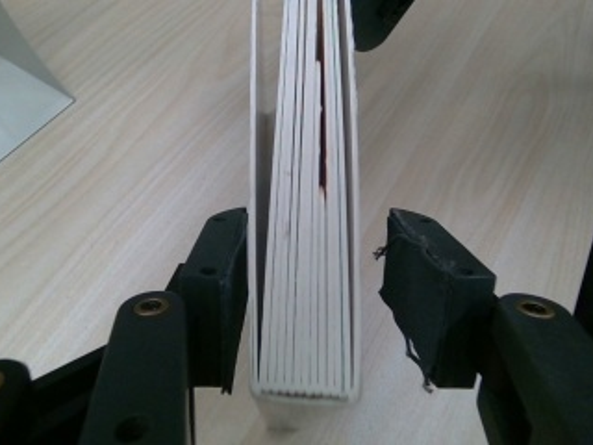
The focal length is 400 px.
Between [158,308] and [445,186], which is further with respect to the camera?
[445,186]

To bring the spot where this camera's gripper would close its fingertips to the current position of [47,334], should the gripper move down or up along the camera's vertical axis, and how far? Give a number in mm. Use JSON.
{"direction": "down", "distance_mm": 45}

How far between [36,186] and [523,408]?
243mm

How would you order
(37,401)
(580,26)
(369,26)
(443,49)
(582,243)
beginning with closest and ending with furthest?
(37,401) → (369,26) → (582,243) → (443,49) → (580,26)

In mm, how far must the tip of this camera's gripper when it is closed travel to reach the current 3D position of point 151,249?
124

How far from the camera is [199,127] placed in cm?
24.7

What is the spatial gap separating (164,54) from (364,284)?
206 millimetres

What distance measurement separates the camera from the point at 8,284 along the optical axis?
0.191 meters

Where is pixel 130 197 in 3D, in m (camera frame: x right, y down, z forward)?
(-0.092, -0.014, 0.220)

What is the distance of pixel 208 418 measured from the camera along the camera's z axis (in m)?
0.171

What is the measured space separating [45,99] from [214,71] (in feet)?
0.355

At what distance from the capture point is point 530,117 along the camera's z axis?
10.65 inches

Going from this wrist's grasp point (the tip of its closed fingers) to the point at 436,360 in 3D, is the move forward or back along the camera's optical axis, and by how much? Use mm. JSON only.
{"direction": "back", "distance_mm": 33}

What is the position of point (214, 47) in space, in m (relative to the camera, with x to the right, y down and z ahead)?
(-0.058, -0.124, 0.282)

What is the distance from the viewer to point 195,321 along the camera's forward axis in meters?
0.076

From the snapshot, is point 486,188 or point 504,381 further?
point 486,188

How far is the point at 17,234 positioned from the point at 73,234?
29mm

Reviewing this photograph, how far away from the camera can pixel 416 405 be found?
0.181 meters

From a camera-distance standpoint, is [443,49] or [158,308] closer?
[158,308]

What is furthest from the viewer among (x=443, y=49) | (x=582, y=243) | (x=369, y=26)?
(x=443, y=49)

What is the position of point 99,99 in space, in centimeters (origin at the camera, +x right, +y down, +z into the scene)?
(-12.7, -7.9, 25.3)

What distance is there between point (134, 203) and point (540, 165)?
243 millimetres

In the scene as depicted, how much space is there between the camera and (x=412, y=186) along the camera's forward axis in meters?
0.237

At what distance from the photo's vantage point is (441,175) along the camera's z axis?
242 millimetres

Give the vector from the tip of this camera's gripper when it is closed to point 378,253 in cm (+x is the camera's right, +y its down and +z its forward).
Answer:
(3.7, 0.8, 9.8)

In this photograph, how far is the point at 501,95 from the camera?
0.912 feet

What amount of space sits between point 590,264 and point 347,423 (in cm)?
21.1
